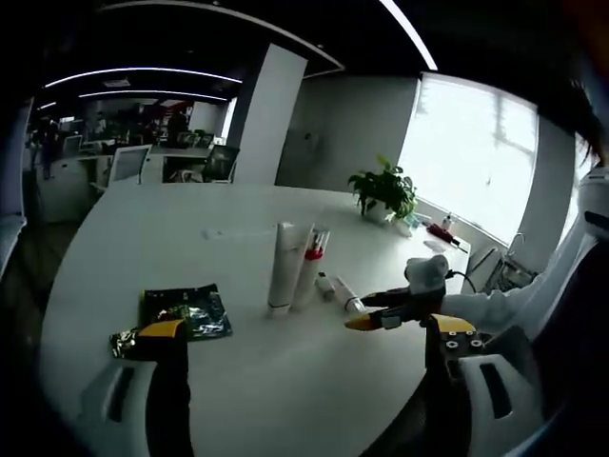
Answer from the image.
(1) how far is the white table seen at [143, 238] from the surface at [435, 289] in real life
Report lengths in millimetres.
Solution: 659 mm
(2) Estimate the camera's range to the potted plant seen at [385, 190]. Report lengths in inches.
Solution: 39.1 in
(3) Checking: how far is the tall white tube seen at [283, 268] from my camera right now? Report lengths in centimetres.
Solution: 28.4 cm
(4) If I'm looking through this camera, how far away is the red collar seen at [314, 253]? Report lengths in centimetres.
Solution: 32.0 cm
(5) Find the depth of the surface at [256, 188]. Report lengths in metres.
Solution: 1.114 m
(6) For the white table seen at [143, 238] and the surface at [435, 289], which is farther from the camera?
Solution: the white table seen at [143, 238]
